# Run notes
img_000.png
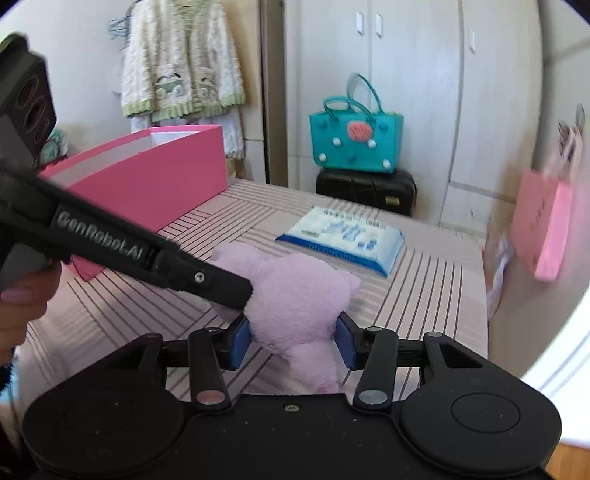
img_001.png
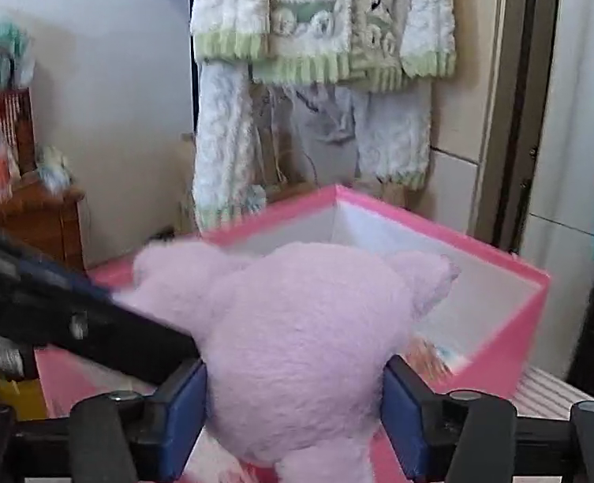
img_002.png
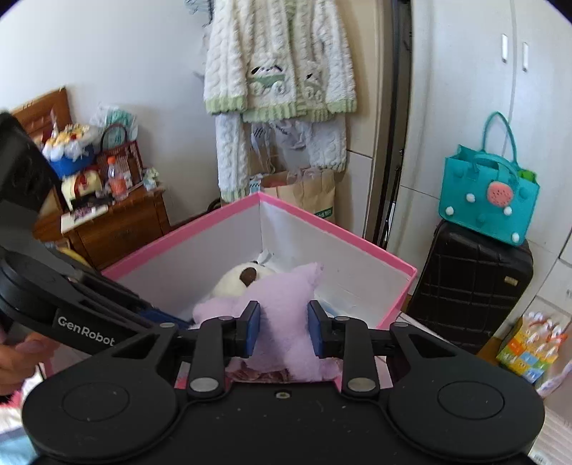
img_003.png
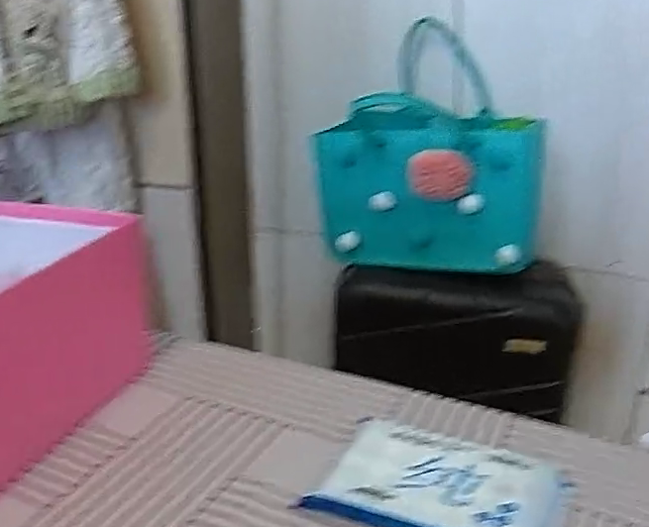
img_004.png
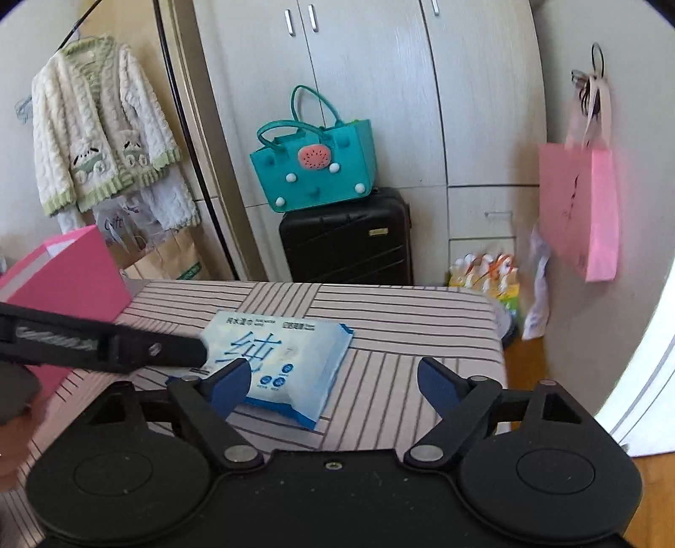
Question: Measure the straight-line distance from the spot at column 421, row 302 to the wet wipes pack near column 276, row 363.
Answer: around 12.7cm

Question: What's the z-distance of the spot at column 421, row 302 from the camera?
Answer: around 25.4cm

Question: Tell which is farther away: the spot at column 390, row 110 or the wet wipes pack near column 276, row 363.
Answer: the spot at column 390, row 110

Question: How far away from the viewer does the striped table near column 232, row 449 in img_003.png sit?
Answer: around 42.0cm

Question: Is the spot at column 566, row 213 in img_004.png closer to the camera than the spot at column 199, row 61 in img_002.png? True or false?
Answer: true

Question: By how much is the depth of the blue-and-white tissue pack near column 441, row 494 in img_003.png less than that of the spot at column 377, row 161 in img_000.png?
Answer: 50.7cm

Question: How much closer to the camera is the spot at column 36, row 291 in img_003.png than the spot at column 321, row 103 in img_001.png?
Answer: 112.4cm

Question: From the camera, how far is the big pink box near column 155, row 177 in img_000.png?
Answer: around 30.5cm

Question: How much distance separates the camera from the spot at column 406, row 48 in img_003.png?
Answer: around 112.0cm

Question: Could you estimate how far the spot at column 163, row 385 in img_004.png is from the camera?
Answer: around 22.0cm

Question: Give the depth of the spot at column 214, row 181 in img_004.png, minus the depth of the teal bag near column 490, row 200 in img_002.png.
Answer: 62.8cm

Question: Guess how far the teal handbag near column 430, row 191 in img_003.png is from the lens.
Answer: around 99.1cm

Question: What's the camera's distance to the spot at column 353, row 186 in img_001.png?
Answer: around 136.0cm

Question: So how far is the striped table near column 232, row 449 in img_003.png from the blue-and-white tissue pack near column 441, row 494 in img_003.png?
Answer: around 12.9cm

